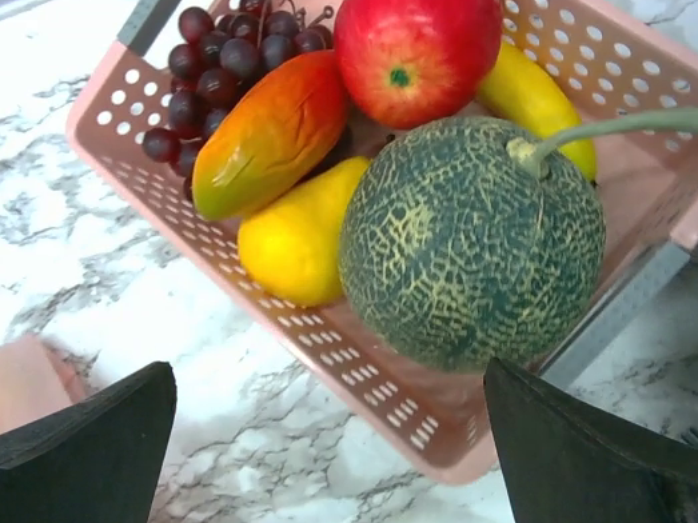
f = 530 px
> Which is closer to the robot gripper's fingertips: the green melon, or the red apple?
green melon
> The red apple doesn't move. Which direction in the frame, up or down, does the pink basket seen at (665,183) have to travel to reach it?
up
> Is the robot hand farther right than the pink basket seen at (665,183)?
no
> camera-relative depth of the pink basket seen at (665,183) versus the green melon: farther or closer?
farther
